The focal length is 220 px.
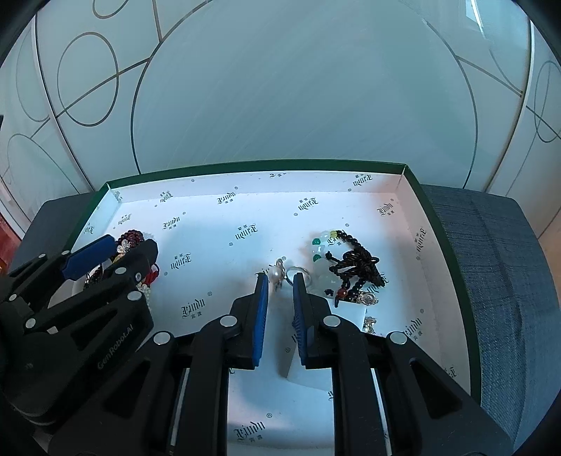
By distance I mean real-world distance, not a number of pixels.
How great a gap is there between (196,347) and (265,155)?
0.225m

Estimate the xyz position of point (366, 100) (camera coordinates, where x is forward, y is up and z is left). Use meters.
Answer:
(0.182, 0.131, -0.089)

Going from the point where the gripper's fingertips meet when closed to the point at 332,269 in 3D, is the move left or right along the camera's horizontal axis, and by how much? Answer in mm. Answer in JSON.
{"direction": "right", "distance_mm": 32}

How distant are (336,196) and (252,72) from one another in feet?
0.485

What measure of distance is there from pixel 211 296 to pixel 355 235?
11.8 cm

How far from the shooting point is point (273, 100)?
0.636 feet

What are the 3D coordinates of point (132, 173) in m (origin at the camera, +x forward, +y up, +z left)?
(0.272, 0.084, 0.231)

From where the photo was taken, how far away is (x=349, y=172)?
0.180 metres

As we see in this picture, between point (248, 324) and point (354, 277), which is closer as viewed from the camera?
point (248, 324)

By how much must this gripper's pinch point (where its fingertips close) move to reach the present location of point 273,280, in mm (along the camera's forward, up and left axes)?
(16, 0, 6)

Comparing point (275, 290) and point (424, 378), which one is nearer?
point (424, 378)

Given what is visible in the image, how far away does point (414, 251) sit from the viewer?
0.150 metres

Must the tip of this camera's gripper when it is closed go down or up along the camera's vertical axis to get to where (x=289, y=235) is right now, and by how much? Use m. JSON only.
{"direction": "up", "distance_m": 0.030}

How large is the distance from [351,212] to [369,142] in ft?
0.334

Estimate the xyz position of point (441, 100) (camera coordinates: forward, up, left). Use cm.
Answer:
(16.0, 14.2, -18.1)

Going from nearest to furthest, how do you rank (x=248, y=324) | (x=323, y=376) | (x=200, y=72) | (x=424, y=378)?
(x=424, y=378)
(x=248, y=324)
(x=323, y=376)
(x=200, y=72)

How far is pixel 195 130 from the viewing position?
223 mm

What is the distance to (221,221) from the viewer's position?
0.603 feet

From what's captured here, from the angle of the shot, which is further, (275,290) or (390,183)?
(390,183)

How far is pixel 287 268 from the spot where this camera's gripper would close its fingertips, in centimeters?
2.4

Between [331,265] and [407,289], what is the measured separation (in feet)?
0.203

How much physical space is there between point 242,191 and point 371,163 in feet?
0.402

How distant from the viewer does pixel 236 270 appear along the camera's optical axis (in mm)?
153

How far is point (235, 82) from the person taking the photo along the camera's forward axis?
179 mm

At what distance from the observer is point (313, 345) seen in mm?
69

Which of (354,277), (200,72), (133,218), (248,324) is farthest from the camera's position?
(133,218)

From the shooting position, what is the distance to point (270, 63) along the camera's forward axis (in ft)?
0.533
